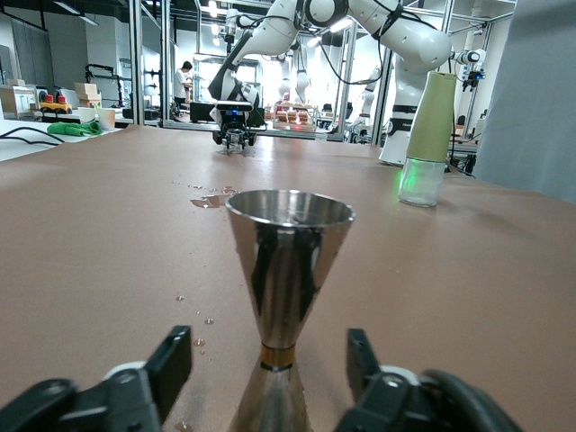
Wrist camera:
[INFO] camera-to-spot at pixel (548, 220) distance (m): 0.620
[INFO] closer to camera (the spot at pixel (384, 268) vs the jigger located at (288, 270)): jigger located at (288, 270)
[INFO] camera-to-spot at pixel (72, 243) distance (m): 0.354
